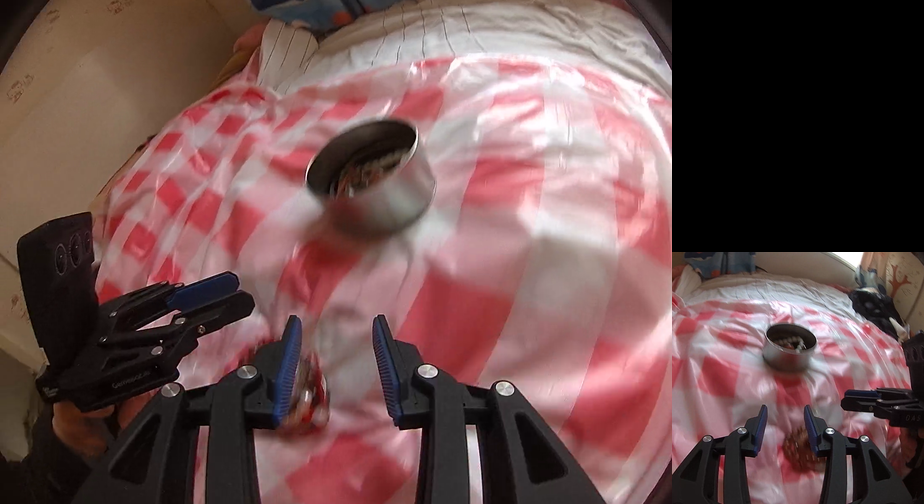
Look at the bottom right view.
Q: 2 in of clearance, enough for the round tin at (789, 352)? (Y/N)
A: N.
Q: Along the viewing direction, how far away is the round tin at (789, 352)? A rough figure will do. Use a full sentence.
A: The estimated depth of the round tin at (789, 352) from the camera is 18 cm.
